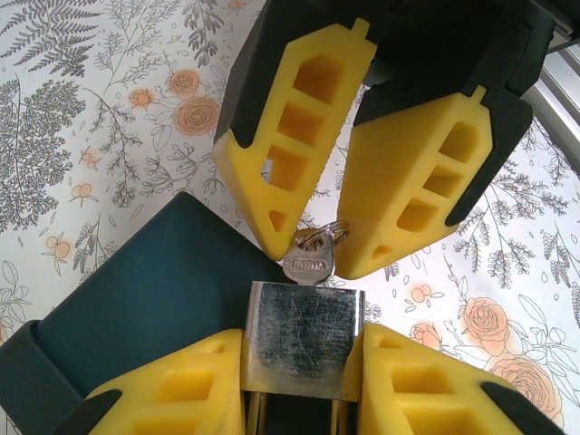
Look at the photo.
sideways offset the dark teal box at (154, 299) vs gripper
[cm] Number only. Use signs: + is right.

-4.3

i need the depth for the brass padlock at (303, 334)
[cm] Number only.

8.3

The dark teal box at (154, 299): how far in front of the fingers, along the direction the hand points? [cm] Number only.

1.3

